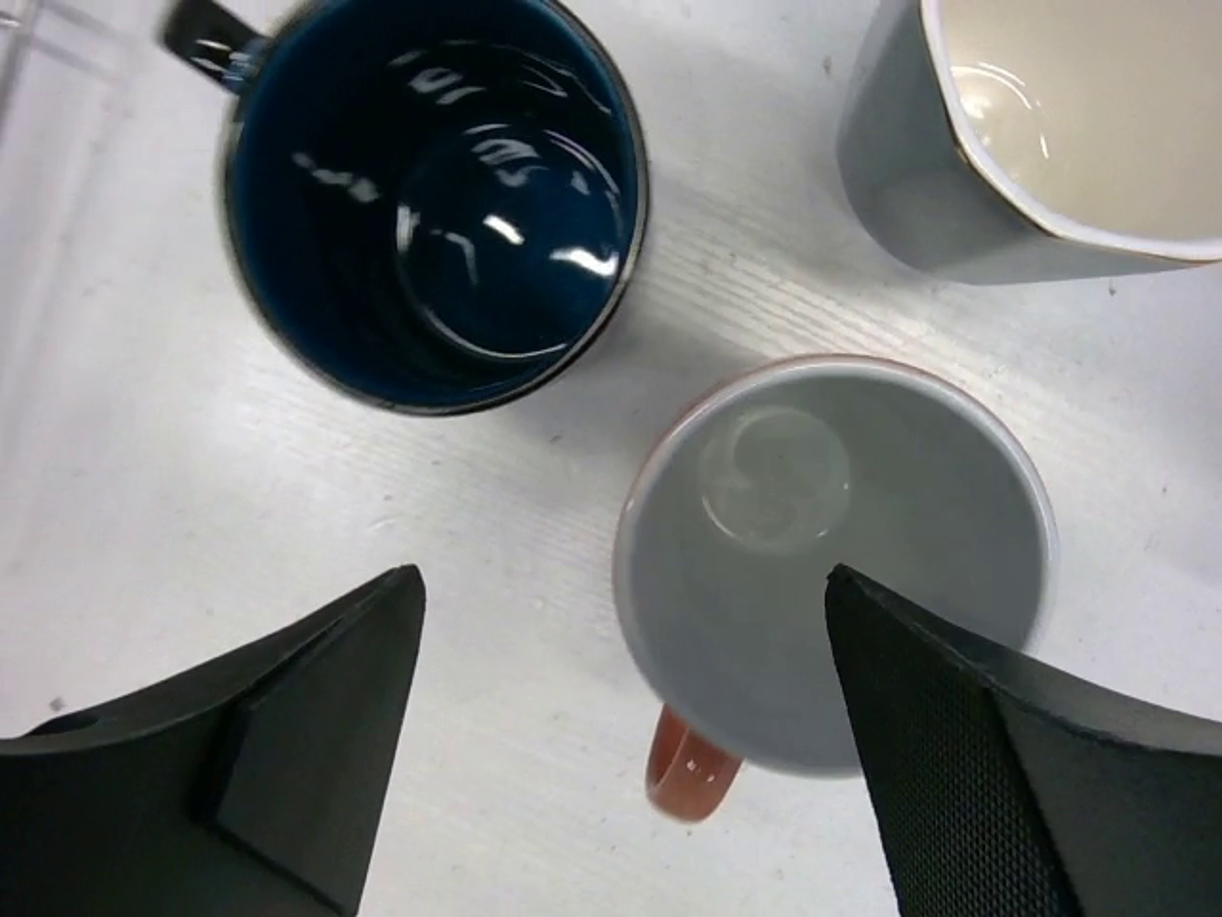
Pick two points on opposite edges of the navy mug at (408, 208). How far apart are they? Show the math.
Actual span ≈ 8.7 cm
Opposite edges: (222, 208), (644, 208)
Span in the image = 644 - 222 = 422 px
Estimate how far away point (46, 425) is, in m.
0.26
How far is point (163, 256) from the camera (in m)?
0.24
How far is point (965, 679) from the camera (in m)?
0.09
